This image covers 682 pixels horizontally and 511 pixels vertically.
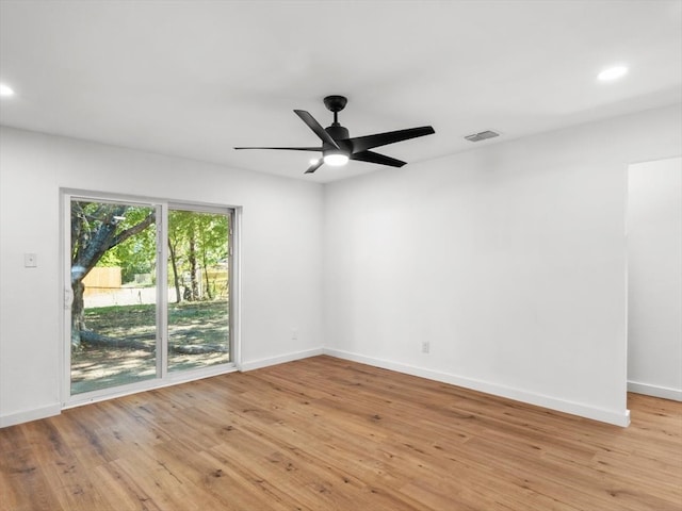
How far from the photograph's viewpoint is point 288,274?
535 centimetres

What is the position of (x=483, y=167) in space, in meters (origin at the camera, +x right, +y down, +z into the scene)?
(1.47, -0.91, 4.07)

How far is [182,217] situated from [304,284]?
1.85 meters

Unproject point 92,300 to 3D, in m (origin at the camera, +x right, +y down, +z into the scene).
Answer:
(-2.48, 0.45, 3.92)

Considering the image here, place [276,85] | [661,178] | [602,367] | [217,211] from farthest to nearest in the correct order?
[217,211] → [661,178] → [602,367] → [276,85]

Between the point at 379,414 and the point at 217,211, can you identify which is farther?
the point at 217,211

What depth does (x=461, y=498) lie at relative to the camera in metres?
2.21

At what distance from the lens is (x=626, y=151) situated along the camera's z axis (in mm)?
3188

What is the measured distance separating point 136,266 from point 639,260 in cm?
523

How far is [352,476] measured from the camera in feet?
8.04

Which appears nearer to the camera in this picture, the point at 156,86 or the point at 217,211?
the point at 156,86

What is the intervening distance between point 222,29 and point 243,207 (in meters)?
3.00

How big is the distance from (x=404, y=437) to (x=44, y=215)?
11.8ft

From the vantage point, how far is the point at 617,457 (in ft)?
8.72

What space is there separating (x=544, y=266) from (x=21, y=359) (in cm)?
467

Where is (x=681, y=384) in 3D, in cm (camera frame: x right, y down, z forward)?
(324, 123, 374)

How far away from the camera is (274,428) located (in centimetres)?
315

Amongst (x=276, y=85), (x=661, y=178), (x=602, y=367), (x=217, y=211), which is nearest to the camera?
(x=276, y=85)

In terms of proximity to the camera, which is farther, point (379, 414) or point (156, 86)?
point (379, 414)

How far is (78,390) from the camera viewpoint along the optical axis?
12.4ft

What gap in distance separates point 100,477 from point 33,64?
2.53 m

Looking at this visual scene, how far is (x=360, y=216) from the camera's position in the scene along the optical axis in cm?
527

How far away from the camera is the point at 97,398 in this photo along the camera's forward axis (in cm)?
380
